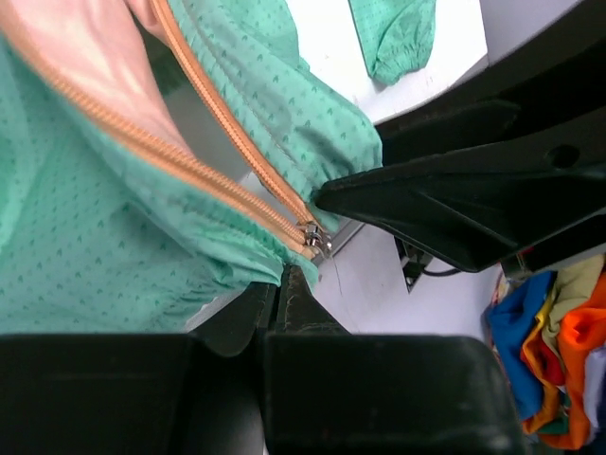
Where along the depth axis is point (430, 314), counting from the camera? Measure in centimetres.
48.8 centimetres
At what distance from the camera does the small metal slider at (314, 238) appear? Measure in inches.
6.0 inches
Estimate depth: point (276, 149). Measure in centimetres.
14.4 centimetres
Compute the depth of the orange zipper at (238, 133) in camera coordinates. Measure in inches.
5.6 inches
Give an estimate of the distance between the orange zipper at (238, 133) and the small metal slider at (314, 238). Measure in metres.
0.051 metres
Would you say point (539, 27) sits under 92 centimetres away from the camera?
Yep
